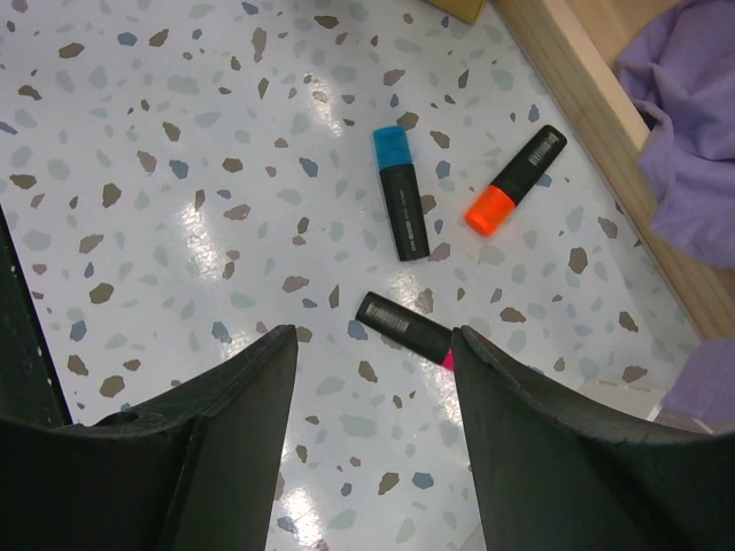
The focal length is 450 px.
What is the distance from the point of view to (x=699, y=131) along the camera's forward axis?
302 mm

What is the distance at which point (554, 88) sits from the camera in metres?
0.37

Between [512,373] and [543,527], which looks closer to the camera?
[543,527]

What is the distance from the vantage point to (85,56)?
0.36m

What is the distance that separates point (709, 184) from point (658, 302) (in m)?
0.10

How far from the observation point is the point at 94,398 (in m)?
0.33

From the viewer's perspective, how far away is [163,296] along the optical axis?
0.34m

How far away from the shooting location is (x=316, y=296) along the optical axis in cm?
34.8

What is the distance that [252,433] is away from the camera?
0.324 feet

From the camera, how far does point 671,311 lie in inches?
14.04

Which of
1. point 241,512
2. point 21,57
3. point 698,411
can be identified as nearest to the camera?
point 241,512

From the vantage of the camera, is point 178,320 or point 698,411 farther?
point 178,320

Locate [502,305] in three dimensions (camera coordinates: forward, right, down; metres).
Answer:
(0.352, 0.098, 0.018)

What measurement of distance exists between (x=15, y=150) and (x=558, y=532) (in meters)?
0.45

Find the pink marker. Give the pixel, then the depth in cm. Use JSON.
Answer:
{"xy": [402, 327], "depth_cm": 33.3}

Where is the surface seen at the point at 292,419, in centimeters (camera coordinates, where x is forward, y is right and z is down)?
(33.6, -6.3, 10.2)

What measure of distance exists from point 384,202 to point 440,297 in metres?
0.09

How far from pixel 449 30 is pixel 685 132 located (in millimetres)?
200
